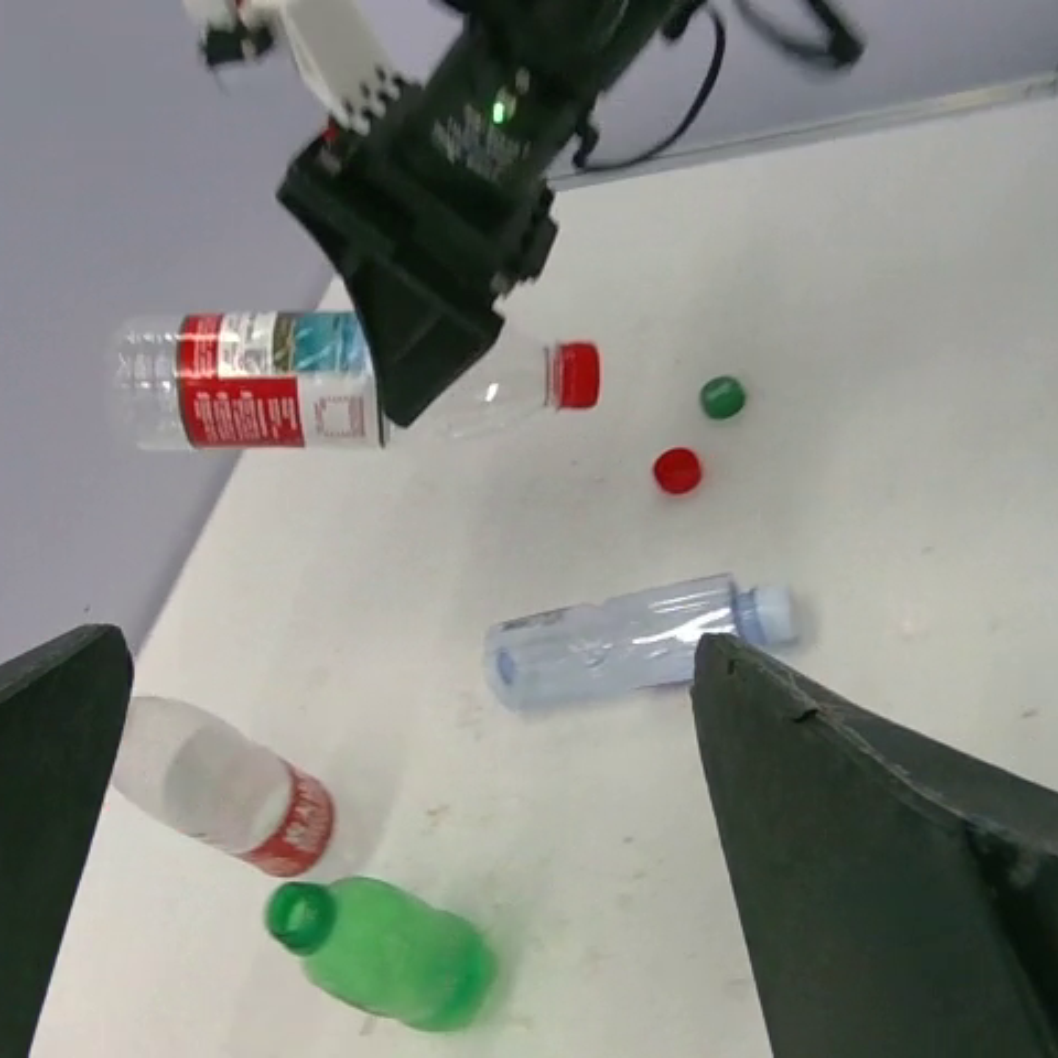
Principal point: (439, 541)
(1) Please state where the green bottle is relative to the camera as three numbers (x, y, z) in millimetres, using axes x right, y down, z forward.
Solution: (-21, 195, 445)
